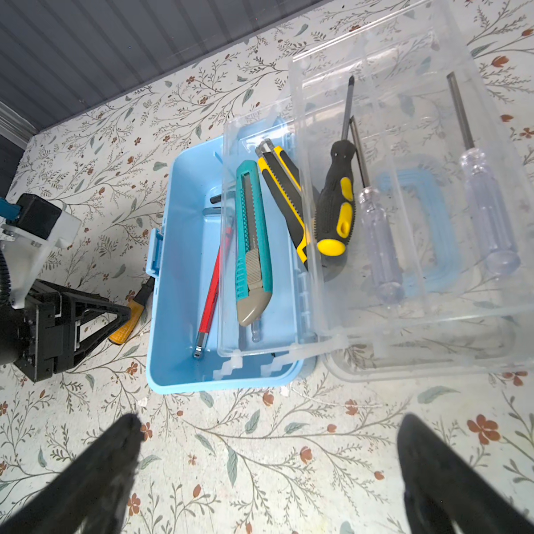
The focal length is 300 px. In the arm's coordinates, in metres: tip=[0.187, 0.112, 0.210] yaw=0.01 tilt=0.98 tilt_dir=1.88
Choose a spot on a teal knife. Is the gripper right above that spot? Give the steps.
Teal knife: pixel (253, 273)
Where the gripper would land: (358, 419)
Error right in the image: about -0.059 m
Error up in the image: about 0.106 m
Image right, in the arm's axes = (cos(yaw), sin(yaw)) = (cos(0.01), sin(0.01)) = (1.000, 0.010)
Image up, in the arm's axes = (-sin(yaw), cos(yaw)) = (-0.010, 1.000)
Move = error right * image right + error up * image up = -0.059 * (1.000, 0.010) + 0.106 * (-0.010, 1.000) = (-0.060, 0.105) m
New position = tip + move = (0.187, 0.112) + (-0.060, 0.105) = (0.127, 0.217) m
Length of the move = sqrt((-0.060)^2 + 0.105^2) = 0.121 m
Lined up (within 0.02 m)? 0.121 >= 0.02, so no
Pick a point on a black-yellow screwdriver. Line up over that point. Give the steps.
Black-yellow screwdriver: pixel (333, 217)
Where the gripper would land: (358, 419)
Error right in the image: about 0.018 m (as if seen from straight overhead; perspective puts the point's pixel left of the landing spot)
Error up in the image: about 0.111 m
Image right, in the arm's axes = (cos(yaw), sin(yaw)) = (cos(0.01), sin(0.01)) = (1.000, 0.010)
Image up, in the arm's axes = (-sin(yaw), cos(yaw)) = (-0.010, 1.000)
Move = error right * image right + error up * image up = 0.018 * (1.000, 0.010) + 0.111 * (-0.010, 1.000) = (0.017, 0.111) m
New position = tip + move = (0.187, 0.112) + (0.017, 0.111) = (0.204, 0.223) m
Length of the move = sqrt(0.017^2 + 0.111^2) = 0.112 m
Lined up already (within 0.02 m)? 0.112 >= 0.02, so no
